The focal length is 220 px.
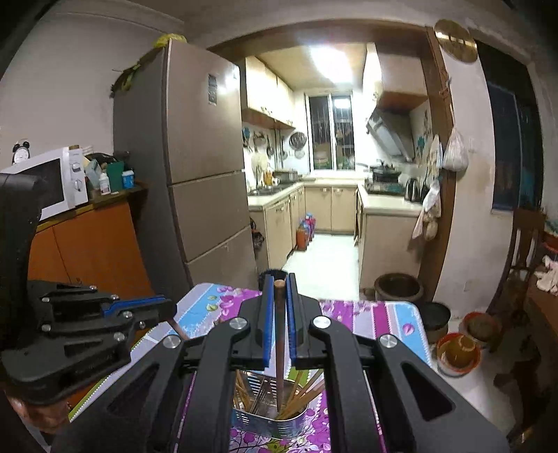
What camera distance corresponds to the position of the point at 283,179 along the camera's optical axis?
2993 mm

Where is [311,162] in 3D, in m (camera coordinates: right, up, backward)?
(0.516, 1.131, -3.432)

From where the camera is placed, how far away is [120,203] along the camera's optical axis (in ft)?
2.54

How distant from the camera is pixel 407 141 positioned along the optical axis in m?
1.72

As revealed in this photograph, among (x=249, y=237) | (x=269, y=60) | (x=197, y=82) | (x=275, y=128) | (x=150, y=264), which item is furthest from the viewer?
(x=275, y=128)

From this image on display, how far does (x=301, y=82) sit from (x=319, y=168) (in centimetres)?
147.5

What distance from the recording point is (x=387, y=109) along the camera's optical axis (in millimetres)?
1647

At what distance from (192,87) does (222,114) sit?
258 mm

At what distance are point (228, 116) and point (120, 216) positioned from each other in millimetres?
782

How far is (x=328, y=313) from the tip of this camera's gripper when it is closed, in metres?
0.53

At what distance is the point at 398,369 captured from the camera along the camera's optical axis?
51 millimetres

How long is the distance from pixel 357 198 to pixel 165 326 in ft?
8.23

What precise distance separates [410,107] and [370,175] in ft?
3.73

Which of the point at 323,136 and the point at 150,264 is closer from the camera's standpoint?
the point at 150,264

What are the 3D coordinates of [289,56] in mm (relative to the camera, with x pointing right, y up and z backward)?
(94, 1904, -1767)

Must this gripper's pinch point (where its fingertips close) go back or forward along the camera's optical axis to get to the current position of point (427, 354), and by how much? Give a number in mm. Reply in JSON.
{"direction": "forward", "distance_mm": 243}

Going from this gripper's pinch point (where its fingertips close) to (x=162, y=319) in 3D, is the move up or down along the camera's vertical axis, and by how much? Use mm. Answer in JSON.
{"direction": "down", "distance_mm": 36}

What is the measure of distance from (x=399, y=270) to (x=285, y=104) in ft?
8.46

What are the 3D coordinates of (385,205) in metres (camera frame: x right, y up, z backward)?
(0.813, 0.194, -1.522)

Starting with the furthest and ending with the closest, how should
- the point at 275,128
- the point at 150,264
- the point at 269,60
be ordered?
the point at 275,128
the point at 269,60
the point at 150,264

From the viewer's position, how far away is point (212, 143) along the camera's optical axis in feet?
3.20

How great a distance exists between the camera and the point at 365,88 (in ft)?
7.14

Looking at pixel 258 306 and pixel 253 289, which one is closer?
pixel 258 306

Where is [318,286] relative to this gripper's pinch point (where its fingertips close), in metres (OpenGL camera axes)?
(0.361, -0.510, -1.867)

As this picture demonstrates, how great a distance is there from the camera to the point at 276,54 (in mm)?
1702

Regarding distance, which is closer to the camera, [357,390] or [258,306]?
[357,390]

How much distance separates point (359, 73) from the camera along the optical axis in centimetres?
214.2
